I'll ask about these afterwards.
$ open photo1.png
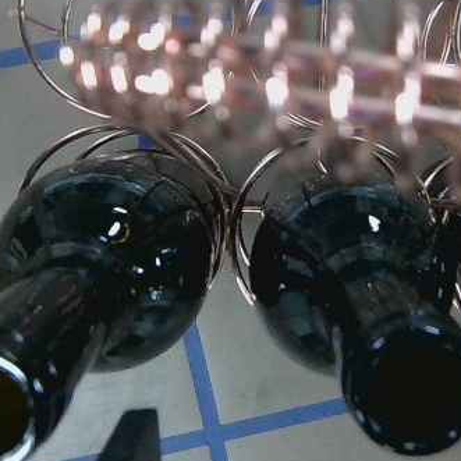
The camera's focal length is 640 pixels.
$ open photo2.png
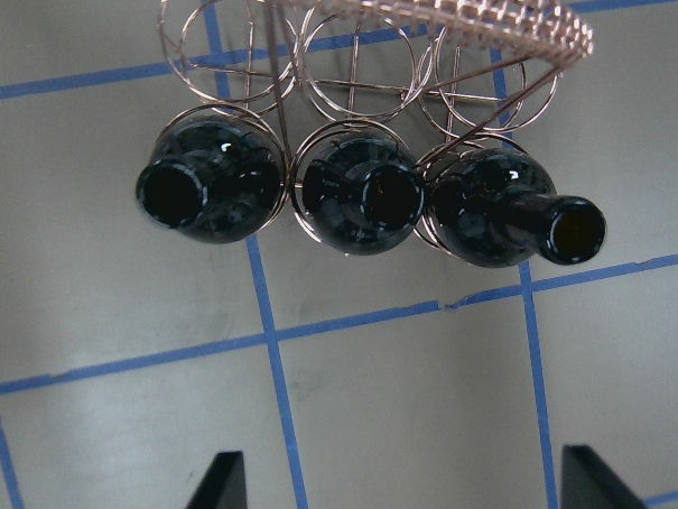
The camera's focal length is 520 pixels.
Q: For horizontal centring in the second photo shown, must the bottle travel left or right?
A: left
